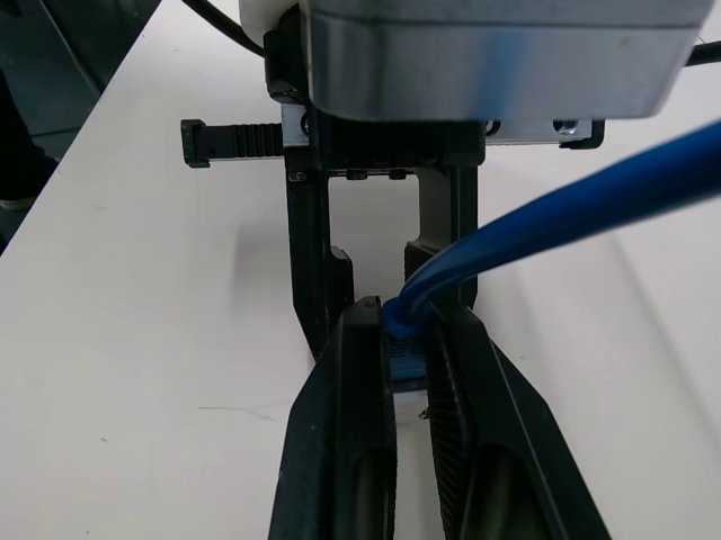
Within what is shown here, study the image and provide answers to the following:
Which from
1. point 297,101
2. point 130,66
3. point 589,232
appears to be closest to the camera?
point 589,232

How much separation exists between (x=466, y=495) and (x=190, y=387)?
0.339 ft

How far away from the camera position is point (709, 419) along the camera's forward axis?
146 millimetres

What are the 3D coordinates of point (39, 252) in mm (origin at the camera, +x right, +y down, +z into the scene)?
(-116, -7, 161)

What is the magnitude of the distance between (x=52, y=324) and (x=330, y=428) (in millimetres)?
130

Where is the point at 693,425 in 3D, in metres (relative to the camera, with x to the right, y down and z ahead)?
(0.112, 0.051, 0.145)

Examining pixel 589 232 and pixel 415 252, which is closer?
pixel 589 232

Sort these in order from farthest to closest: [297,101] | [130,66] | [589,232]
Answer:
[130,66] → [297,101] → [589,232]

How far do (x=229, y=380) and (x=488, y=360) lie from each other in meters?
0.097

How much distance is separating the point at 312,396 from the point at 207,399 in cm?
8.3

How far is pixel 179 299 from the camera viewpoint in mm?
156

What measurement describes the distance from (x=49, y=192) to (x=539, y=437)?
0.196 metres

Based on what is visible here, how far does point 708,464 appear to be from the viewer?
0.138m

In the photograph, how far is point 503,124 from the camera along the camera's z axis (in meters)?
0.112

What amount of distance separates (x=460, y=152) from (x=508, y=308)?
0.257ft

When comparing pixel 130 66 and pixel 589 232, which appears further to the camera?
pixel 130 66

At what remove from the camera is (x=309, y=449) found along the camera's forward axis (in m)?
0.061

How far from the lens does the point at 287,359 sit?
148 millimetres

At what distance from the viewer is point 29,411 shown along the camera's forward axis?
13.1cm

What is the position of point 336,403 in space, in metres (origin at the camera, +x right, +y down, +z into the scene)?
(-0.003, 0.019, 0.065)

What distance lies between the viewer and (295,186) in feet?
0.369

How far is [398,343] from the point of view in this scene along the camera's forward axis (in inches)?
3.62

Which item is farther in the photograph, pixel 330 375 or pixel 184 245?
pixel 184 245
